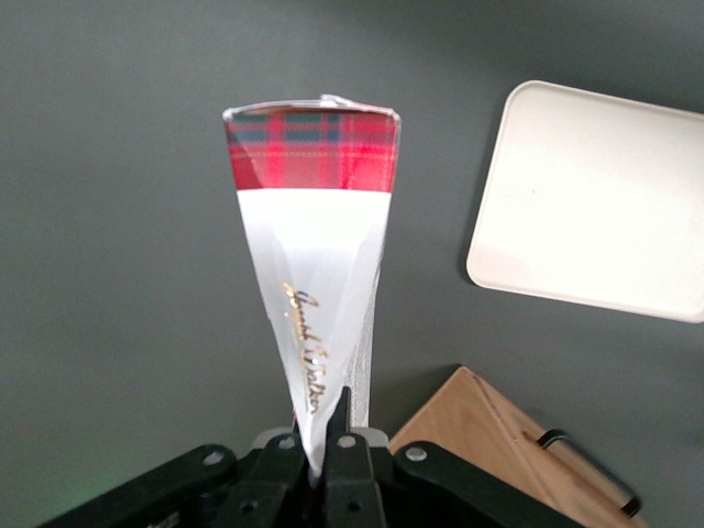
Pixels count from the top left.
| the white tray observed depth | 22.0in |
